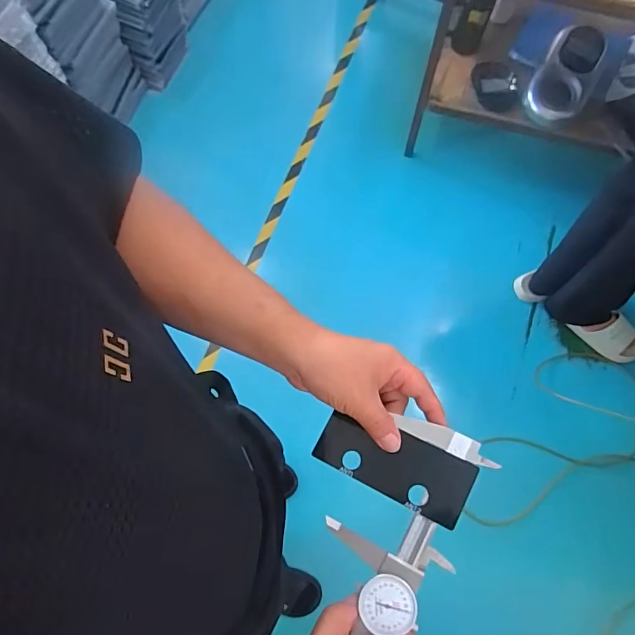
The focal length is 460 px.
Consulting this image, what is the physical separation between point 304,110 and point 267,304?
1591 millimetres

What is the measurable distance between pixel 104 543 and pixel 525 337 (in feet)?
4.621

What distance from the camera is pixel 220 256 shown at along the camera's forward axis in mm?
380

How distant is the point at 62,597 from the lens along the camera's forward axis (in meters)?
0.195

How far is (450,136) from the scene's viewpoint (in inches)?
59.94

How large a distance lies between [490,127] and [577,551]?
1276 millimetres

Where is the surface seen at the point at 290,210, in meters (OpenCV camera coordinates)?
(-0.136, -0.518, 2.382)

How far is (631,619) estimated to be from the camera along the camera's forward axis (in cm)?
113.7

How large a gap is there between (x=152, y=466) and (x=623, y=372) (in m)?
1.448

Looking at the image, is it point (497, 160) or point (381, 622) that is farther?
point (497, 160)

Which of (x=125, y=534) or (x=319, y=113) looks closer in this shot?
(x=125, y=534)

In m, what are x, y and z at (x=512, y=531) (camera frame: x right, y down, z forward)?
(0.603, 0.670, 1.350)

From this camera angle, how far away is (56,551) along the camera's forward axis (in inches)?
7.56

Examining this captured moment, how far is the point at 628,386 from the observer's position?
4.170ft

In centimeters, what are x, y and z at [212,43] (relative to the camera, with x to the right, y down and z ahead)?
(-37.4, -96.1, 174.8)

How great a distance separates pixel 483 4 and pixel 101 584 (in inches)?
61.42

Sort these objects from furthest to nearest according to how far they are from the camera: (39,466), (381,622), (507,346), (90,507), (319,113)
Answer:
(319,113)
(507,346)
(381,622)
(90,507)
(39,466)

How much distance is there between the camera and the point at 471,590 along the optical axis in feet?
4.343

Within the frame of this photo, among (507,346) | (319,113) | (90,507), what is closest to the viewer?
(90,507)

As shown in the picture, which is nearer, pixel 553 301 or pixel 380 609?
pixel 380 609

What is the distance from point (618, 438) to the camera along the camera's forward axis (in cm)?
125.6

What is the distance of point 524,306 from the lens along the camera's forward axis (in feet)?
4.665

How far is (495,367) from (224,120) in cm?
134.6
